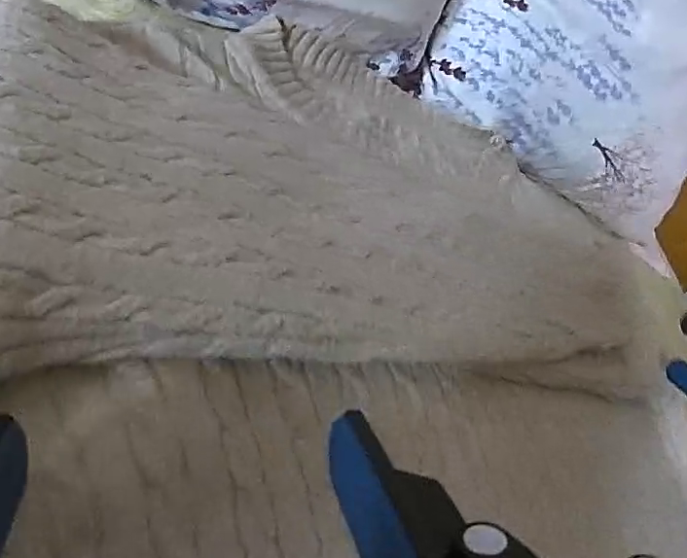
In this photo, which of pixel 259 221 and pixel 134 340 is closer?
pixel 134 340

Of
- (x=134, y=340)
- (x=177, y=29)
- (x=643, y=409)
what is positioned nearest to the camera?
(x=134, y=340)

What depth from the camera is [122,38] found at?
0.729 feet

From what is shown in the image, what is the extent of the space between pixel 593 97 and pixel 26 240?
0.419 m

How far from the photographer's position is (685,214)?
5.558 feet

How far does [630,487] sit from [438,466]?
0.611 feet

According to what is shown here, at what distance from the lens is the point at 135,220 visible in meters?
0.178

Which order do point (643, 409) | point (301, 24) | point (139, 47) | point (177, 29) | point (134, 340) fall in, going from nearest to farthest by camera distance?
1. point (134, 340)
2. point (139, 47)
3. point (177, 29)
4. point (301, 24)
5. point (643, 409)

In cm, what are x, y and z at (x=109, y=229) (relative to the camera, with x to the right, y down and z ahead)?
(-6.9, -1.5, 16.7)

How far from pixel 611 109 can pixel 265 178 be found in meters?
0.335

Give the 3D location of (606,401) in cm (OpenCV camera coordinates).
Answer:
(17.3, 7.5, 35.1)

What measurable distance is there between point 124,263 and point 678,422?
17.14 inches

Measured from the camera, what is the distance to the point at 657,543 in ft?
1.034

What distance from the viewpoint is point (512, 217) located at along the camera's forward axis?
1.276 feet

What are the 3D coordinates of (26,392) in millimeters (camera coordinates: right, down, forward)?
(-74, 27, 124)

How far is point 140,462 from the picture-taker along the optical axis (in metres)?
0.137

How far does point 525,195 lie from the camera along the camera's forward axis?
0.425m

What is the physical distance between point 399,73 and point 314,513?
28.2 cm

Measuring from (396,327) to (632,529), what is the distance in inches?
8.09

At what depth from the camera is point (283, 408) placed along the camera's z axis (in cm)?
18.1

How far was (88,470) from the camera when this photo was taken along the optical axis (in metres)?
0.126

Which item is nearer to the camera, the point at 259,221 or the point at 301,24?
the point at 259,221
